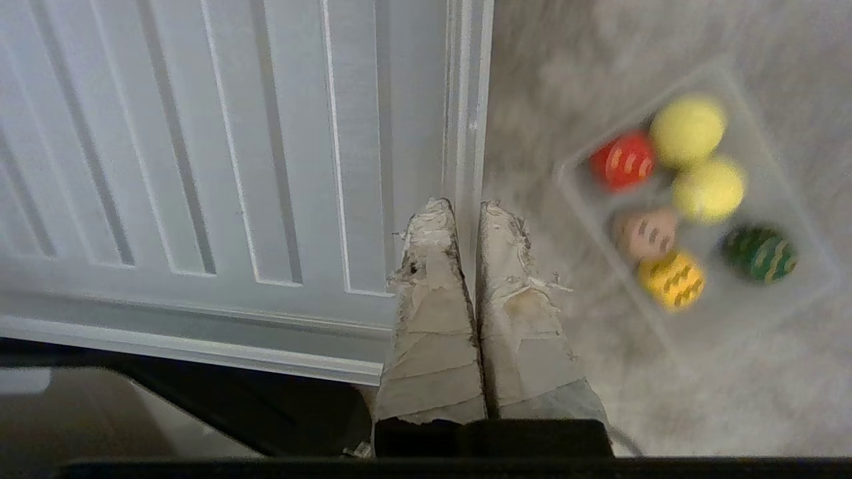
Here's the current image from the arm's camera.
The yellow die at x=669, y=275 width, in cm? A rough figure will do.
Just about 6 cm.

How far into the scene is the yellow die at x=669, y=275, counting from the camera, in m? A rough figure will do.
Somewhere near 0.45 m.

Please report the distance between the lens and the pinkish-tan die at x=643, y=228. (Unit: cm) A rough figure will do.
44 cm.

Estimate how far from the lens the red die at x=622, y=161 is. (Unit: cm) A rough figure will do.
I'd estimate 42 cm.

